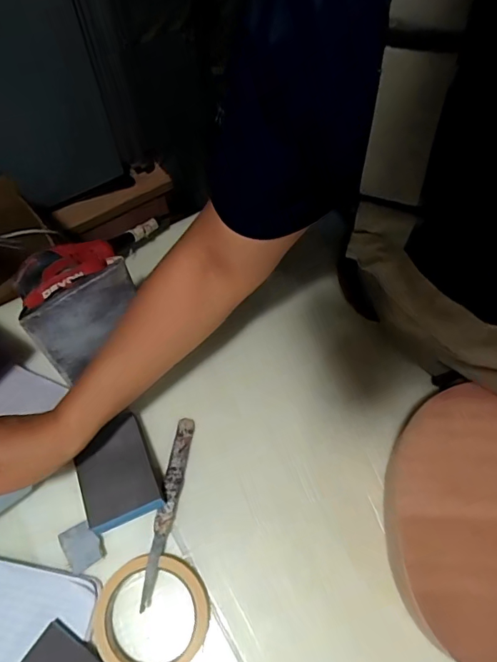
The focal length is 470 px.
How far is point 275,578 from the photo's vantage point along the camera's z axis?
0.439 m

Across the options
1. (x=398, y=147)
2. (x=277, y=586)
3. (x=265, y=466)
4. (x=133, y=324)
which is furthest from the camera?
(x=265, y=466)

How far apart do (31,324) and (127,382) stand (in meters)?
0.112

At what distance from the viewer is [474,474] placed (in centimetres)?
39.5

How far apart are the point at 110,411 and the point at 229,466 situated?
0.144 m

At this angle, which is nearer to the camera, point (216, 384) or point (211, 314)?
point (211, 314)

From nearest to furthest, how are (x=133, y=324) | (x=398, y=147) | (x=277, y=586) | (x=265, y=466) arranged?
1. (x=398, y=147)
2. (x=133, y=324)
3. (x=277, y=586)
4. (x=265, y=466)

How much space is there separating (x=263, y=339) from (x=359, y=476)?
0.587 feet

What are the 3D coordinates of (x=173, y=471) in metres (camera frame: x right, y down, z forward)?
(-0.076, 0.142, 0.464)

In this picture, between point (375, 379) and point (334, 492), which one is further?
point (375, 379)

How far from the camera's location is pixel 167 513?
1.442 ft

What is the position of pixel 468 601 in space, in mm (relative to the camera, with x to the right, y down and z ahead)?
(166, 205, 357)

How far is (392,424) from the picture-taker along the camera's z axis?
50.4 cm

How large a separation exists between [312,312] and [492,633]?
0.331 meters

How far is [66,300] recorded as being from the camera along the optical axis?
43.2cm

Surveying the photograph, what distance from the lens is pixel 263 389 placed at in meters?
0.519

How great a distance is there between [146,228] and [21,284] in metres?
0.159

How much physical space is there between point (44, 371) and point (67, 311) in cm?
12.5

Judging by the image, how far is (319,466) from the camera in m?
0.486

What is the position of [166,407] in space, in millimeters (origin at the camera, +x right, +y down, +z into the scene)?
(-89, 84, 500)

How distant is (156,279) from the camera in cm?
39.1

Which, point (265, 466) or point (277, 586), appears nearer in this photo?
point (277, 586)

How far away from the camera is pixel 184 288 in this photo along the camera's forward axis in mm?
387
